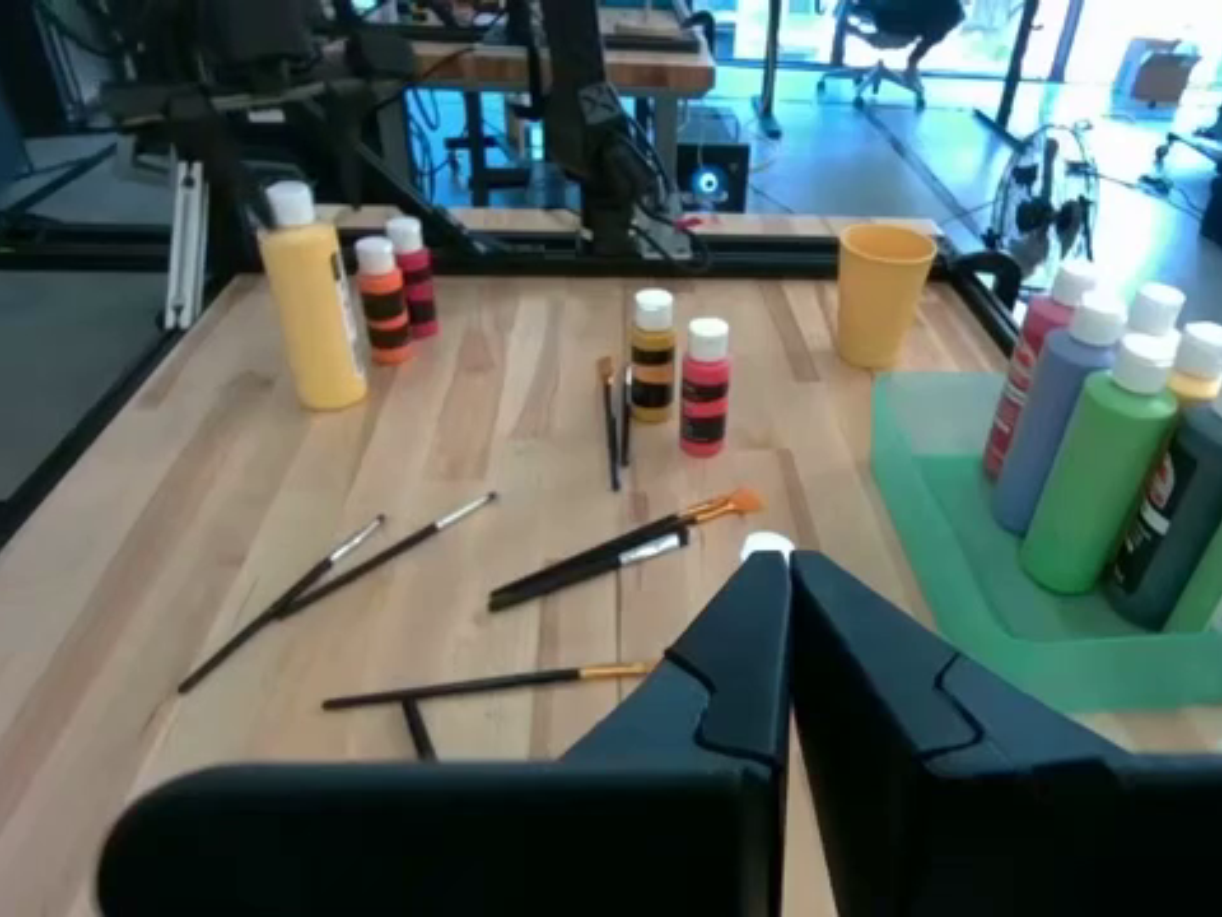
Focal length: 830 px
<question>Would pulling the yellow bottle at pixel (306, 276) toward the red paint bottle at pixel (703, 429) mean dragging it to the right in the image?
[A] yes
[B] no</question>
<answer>[A] yes</answer>
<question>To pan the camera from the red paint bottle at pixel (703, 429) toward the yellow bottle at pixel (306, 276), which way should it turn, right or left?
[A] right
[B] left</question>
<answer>[B] left</answer>
